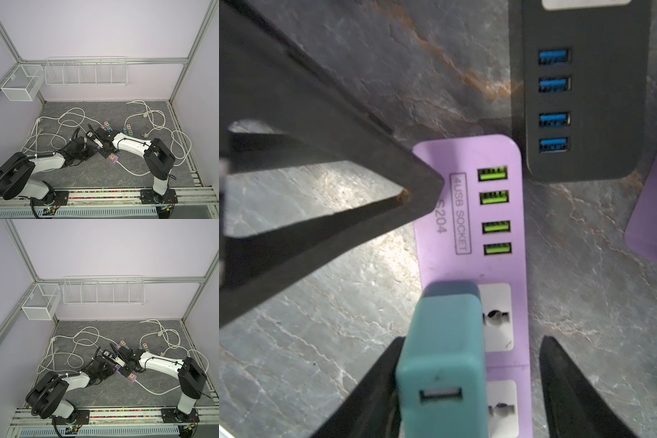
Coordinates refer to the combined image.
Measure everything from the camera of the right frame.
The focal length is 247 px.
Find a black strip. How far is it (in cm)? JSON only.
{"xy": [586, 95], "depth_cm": 9.8}
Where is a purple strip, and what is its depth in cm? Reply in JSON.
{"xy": [445, 261], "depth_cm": 11.1}
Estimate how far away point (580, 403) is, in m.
0.062
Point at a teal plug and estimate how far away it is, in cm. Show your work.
Position in the image: (441, 342)
Opposite edges: (397, 364), (485, 359)
Span in the image = √((485 - 397)² + (364 - 359)²) = 88 px
True span ≈ 2.6 cm
Distance from the camera = focal length · true span / span in the image = 247 · 2.6 / 88 = 7.3 cm
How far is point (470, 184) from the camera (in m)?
0.105
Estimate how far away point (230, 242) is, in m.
0.063
